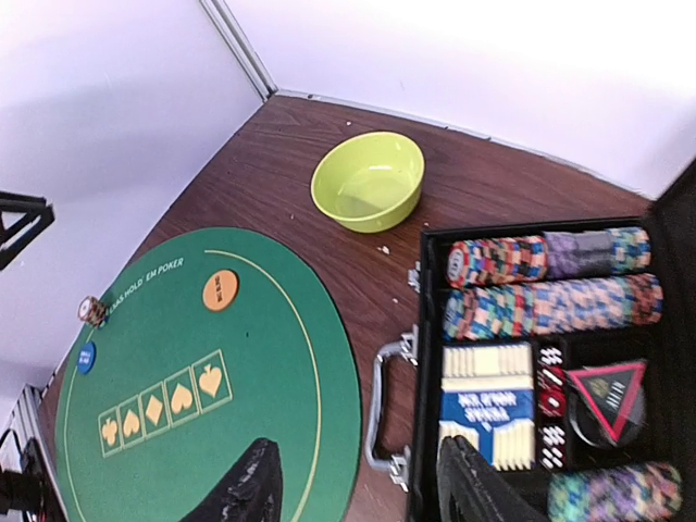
Relative to my gripper, is the orange disc on the left or the right? Answer in a sentence. -> The side of the gripper that the orange disc is on is the left.
What's the camera depth reading for the black case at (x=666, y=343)? Answer in centimeters. Answer in a sentence. -> In camera coordinates, the black case has a depth of 19.6 cm.
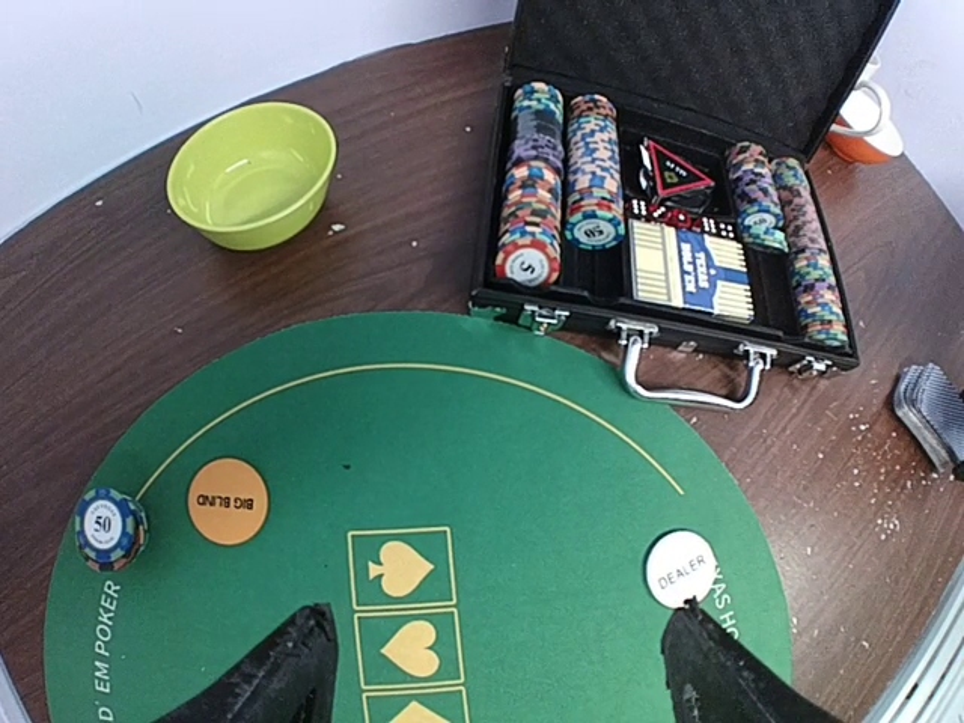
Relative to my gripper, is the black case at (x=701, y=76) on the left or the right? Answer in a sentence. -> The side of the gripper that the black case is on is the right.
What's the camera depth reading for the black case? Answer in centimeters. Answer in a sentence. -> In camera coordinates, the black case has a depth of 34.7 cm.
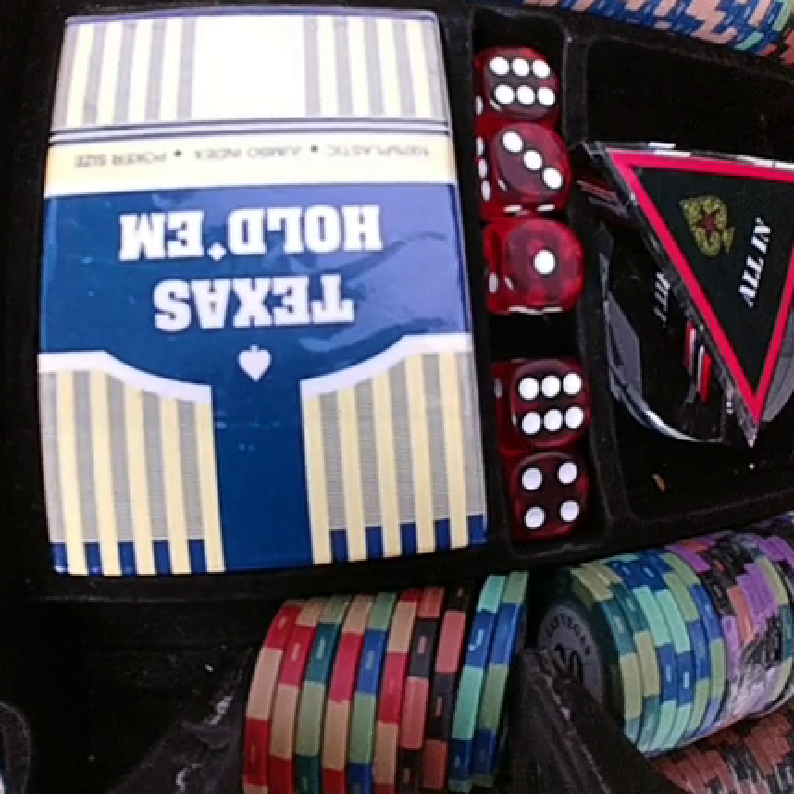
Relative to my gripper, is the case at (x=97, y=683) on the left or the right? Answer in a sentence. -> The side of the gripper that the case is on is the left.
What's the camera depth reading for the case? Answer in centimeters. Answer in a sentence. -> In camera coordinates, the case has a depth of 10.0 cm.
